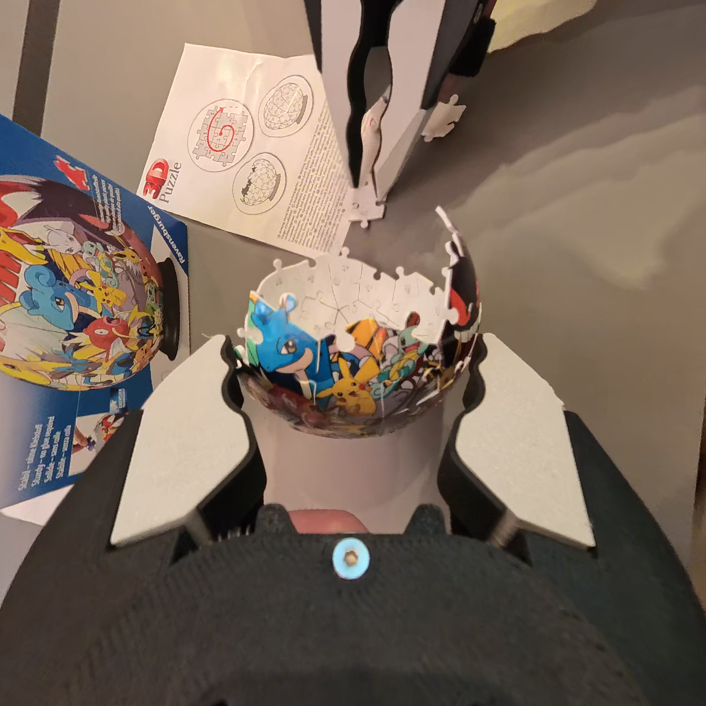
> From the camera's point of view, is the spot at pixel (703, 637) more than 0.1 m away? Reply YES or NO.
NO
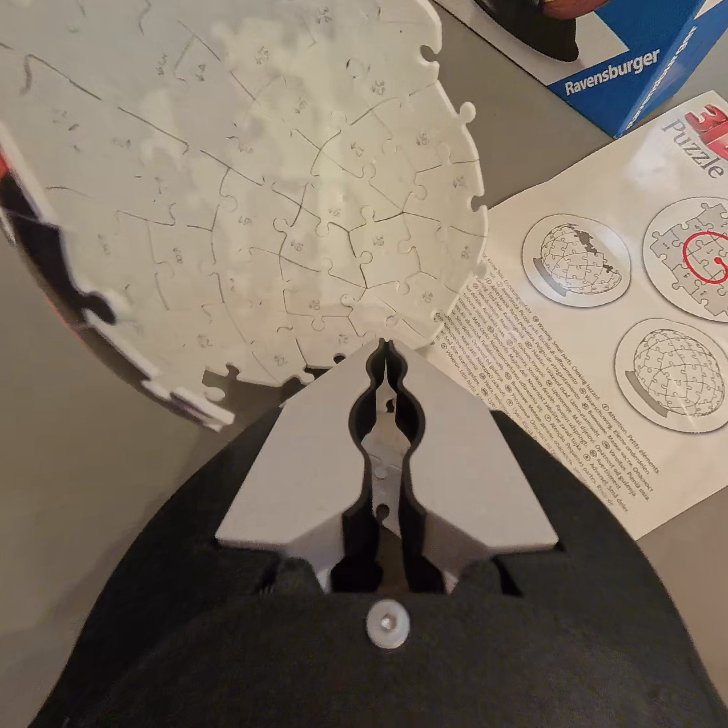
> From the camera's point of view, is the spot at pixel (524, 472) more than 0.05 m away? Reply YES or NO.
YES
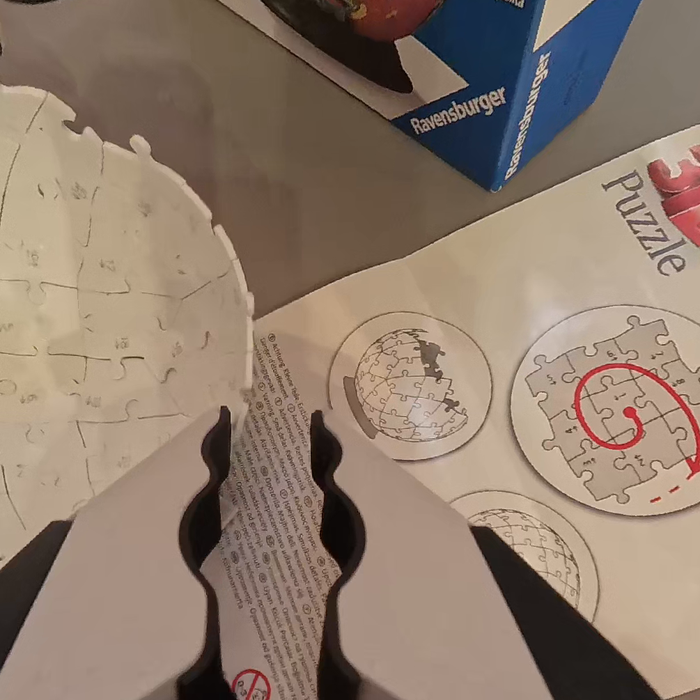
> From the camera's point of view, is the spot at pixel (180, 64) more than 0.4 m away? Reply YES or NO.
NO
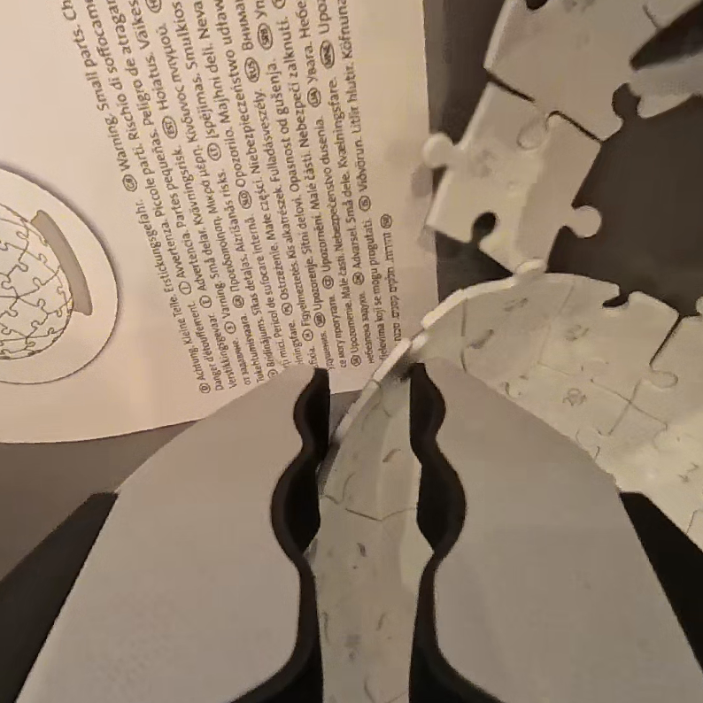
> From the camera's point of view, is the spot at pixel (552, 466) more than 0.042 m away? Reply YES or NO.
YES
